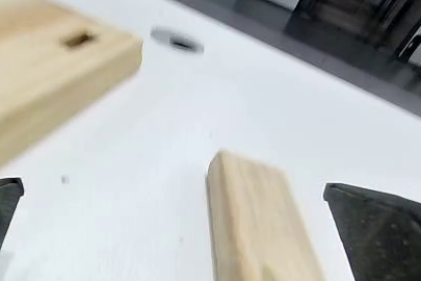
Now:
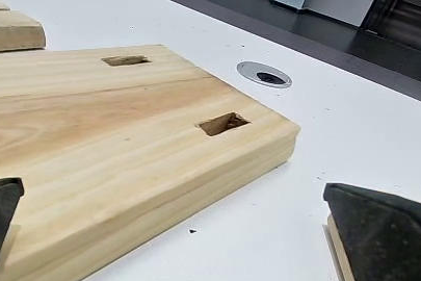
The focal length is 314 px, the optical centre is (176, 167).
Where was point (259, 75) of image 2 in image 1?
[172, 40]
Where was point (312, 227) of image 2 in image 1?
[193, 175]
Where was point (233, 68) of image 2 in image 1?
[146, 32]
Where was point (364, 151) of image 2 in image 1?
[259, 112]
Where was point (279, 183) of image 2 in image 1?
[169, 138]
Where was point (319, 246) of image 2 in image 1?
[196, 191]
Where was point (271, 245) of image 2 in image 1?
[148, 191]
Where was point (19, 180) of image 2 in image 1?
on the gripper
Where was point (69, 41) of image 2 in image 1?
out of view
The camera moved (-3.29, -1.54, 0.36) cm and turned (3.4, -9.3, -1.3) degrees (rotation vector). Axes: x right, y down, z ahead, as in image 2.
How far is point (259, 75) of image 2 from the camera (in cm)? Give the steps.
In image 1: (172, 40)
Lens distortion: small
Corrected for the turn = (172, 40) rotated by (-3.4, 9.3, 1.3) degrees = (226, 60)
Parallax in x = 226 - 259 = -33 px
Pixels from centre = 226 - 176 = 50 px
Depth = (focal length * move right - pixels from centre * move ahead) / parallax = (314 * (-3.29) - 50 * 0.36) / (-33) = (-1033.06 - 18) / (-33) = -1051.06 / (-33) = 31.9 cm
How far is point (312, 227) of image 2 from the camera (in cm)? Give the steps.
In image 1: (193, 175)
Lens distortion: small
Corrected for the turn = (193, 175) rotated by (-3.4, 9.3, 1.3) degrees = (245, 195)
Parallax in x = 245 - 312 = -67 px
Pixels from centre = 245 - 176 = 69 px
Depth = (focal length * move right - pixels from centre * move ahead) / parallax = (314 * (-3.29) - 69 * 0.36) / (-67) = (-1033.06 - 24.84) / (-67) = -1057.9 / (-67) = 15.8 cm
